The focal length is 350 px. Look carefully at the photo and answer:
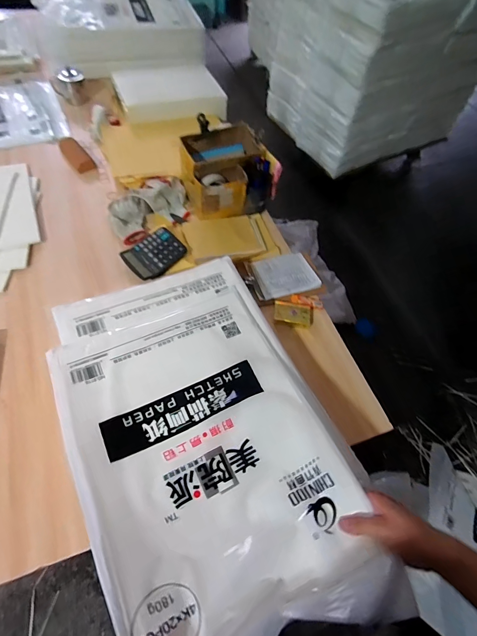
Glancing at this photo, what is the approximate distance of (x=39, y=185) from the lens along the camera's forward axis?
1.043 meters

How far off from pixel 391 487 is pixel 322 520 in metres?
1.021

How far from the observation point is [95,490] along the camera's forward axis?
515mm

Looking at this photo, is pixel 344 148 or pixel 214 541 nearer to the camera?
pixel 214 541

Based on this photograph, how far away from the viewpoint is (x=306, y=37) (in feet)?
6.227

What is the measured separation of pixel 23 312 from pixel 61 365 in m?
0.265

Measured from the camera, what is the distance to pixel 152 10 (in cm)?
140.6

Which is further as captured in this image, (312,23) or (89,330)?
(312,23)

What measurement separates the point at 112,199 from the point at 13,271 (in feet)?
1.143

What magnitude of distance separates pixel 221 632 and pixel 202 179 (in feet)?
3.105

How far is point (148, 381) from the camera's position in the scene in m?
0.644

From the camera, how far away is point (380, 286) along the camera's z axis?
7.264 feet

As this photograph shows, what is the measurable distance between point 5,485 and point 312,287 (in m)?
0.768

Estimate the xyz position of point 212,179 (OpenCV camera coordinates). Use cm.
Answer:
(-7.3, -38.4, 96.2)

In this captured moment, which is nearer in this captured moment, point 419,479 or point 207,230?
point 207,230

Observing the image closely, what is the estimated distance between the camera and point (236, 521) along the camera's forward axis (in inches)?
21.14

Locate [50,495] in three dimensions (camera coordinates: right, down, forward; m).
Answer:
(-0.339, 0.321, 0.627)

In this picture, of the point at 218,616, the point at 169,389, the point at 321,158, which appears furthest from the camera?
the point at 321,158

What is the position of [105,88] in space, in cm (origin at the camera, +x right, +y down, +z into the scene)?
(-51.4, -88.8, 134.3)

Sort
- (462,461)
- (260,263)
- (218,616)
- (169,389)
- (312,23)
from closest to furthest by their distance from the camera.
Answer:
(218,616), (169,389), (260,263), (462,461), (312,23)

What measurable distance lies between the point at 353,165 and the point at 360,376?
1.818 metres

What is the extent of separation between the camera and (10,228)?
92.7cm

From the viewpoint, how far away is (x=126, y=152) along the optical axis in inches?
45.89
